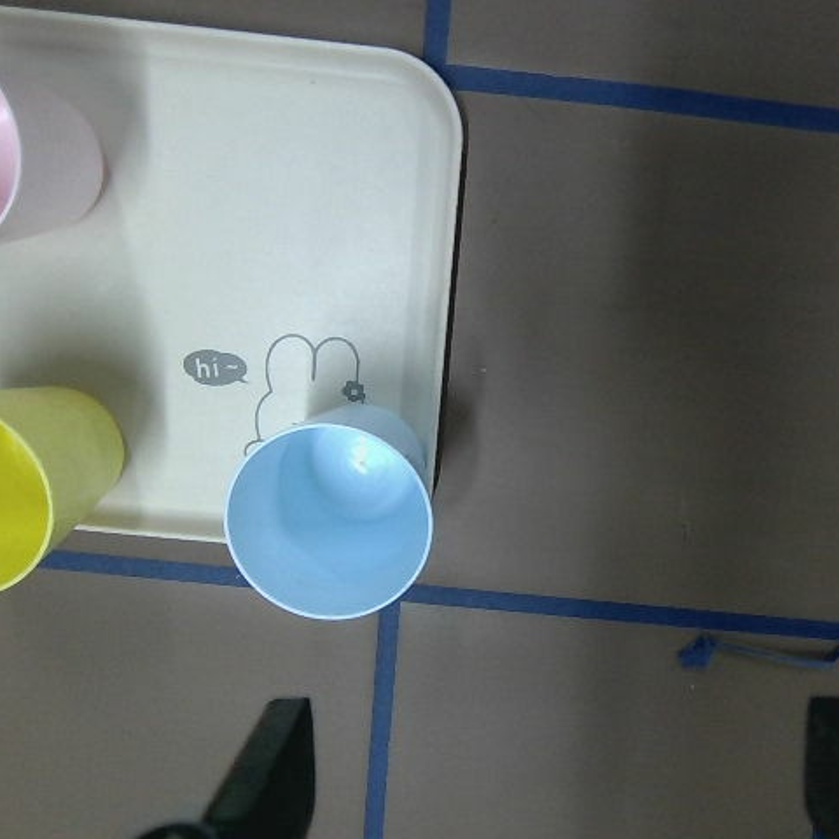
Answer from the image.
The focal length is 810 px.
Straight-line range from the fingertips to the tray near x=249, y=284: 264 mm.
